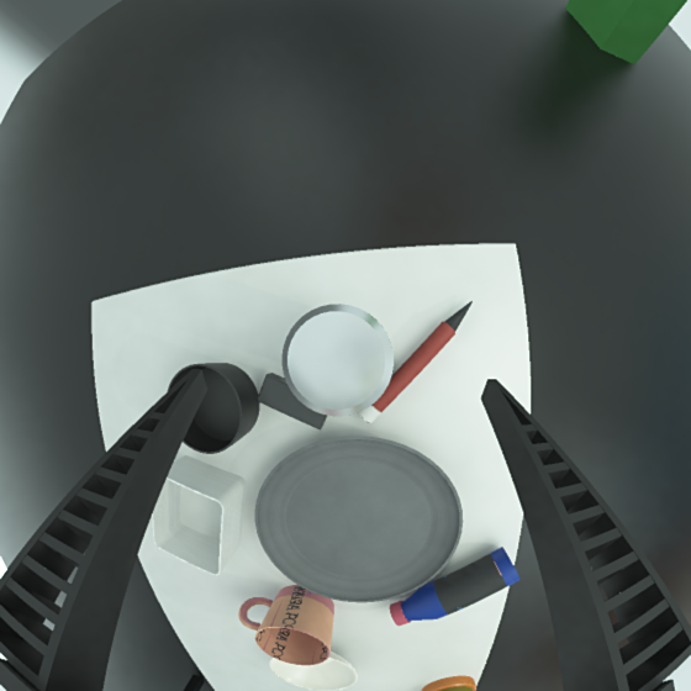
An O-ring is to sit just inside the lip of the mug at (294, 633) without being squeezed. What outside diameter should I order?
approx. 3.0 in
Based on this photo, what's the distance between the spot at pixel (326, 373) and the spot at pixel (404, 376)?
approx. 5.0 in
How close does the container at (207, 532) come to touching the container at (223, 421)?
approx. 1.3 in
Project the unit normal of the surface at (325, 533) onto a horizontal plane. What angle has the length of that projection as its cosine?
approx. 90°
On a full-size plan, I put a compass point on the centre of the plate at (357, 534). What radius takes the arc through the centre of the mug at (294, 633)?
approx. 5.8 in
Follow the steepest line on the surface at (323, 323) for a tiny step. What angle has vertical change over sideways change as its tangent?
approx. 0°
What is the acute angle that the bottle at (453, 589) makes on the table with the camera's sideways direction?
approx. 30°
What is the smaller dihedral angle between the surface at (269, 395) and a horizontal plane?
approx. 0°
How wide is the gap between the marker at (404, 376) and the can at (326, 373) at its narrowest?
approx. 0.4 in
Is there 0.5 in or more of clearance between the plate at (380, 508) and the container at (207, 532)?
yes
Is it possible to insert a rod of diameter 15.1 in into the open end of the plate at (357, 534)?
no
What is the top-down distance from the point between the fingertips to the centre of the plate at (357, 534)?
approx. 6.5 in
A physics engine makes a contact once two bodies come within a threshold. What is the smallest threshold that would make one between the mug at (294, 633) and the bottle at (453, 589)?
approx. 2.6 in
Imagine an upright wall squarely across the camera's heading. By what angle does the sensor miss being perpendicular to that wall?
approx. 5°
